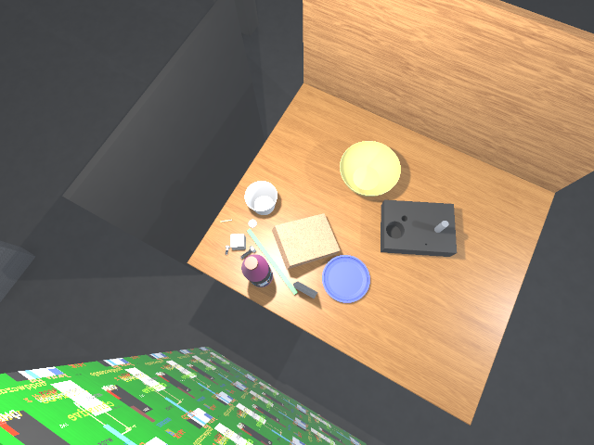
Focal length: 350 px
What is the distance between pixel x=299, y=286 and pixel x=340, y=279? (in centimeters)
13.1

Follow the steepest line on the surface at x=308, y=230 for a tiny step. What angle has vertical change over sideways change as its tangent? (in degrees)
20

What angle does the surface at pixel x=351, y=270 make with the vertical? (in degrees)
90

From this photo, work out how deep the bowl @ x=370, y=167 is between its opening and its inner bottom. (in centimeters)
7.1

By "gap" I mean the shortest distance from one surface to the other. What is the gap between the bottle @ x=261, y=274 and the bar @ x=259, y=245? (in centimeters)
0.8

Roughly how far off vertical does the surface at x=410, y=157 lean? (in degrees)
90

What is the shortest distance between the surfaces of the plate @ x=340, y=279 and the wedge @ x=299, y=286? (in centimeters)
2.2

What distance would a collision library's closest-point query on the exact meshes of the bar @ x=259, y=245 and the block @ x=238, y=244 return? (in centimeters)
1.2

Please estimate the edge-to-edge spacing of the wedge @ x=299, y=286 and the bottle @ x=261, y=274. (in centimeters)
6.5

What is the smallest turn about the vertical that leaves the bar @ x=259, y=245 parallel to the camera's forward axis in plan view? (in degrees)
32

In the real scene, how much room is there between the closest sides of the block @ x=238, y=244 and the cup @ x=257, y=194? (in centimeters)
7.1

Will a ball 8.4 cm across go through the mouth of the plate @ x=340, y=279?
yes

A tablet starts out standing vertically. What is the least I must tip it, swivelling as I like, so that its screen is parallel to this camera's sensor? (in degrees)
72

